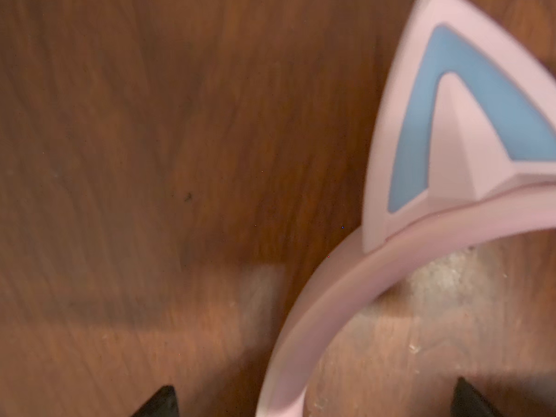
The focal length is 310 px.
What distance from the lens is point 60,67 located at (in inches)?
3.65

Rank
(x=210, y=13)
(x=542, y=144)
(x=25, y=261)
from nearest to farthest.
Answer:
(x=542, y=144)
(x=210, y=13)
(x=25, y=261)

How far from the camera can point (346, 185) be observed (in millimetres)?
95

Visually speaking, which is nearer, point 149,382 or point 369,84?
point 369,84

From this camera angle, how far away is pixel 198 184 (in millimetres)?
99

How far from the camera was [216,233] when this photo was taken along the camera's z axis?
0.104 m

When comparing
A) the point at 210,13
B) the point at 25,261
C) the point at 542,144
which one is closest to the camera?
the point at 542,144

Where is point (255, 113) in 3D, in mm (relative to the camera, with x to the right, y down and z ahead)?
(-6, -25, 91)

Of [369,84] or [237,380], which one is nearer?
[369,84]

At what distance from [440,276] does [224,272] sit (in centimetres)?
7.4

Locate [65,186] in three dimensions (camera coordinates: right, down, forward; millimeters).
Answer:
(-63, -6, 103)

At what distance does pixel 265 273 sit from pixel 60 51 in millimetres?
81

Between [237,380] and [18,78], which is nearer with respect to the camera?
[18,78]

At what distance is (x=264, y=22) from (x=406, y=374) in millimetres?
123

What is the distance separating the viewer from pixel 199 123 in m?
0.094

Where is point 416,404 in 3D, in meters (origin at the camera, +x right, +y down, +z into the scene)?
(0.057, 0.075, 0.119)

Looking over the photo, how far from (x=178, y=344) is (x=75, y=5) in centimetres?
10.1

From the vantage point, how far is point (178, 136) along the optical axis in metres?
0.095

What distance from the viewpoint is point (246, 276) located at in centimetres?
10.8

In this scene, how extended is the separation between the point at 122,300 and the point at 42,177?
1.70 inches

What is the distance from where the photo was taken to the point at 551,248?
0.095 meters

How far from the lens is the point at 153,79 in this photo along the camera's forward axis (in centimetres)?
9.1

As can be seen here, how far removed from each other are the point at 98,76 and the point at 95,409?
11.8 cm
